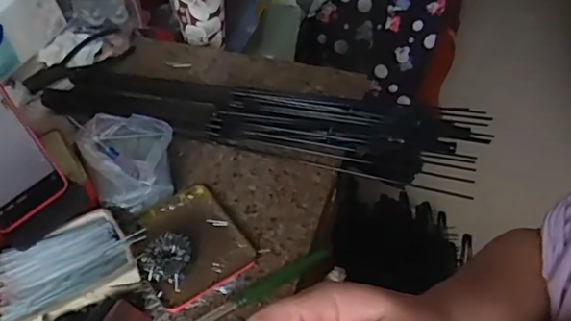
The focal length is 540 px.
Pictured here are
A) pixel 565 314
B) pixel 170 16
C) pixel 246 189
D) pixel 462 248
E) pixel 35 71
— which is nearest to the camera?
pixel 565 314

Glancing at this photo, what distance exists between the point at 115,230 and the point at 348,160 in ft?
0.88

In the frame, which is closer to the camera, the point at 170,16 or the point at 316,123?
the point at 316,123

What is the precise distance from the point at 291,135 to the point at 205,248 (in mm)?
175

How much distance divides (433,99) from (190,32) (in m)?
0.89

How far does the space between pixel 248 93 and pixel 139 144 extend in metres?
0.15

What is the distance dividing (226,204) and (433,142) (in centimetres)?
25.3

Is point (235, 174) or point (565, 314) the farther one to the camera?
point (235, 174)

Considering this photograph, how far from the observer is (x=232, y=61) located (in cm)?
75.3

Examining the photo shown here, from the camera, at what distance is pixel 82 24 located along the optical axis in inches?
30.27

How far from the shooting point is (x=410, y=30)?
4.516 ft

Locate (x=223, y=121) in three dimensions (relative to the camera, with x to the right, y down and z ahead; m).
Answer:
(-0.076, -0.047, 0.663)

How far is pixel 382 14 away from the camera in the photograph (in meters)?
1.37

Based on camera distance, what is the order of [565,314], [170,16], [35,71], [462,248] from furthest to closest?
[462,248], [170,16], [35,71], [565,314]

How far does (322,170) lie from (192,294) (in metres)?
0.20

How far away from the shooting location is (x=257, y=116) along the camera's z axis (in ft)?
2.15

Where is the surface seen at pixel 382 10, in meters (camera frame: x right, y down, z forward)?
(0.242, -0.377, 1.364)

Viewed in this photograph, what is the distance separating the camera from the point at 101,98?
2.337ft

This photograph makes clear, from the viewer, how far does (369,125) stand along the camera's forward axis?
0.64 meters

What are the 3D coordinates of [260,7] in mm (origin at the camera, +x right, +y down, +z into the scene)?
(-52, -313, 1109)

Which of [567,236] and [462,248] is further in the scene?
[462,248]

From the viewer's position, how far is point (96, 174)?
22.24 inches

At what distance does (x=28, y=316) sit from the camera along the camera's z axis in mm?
464
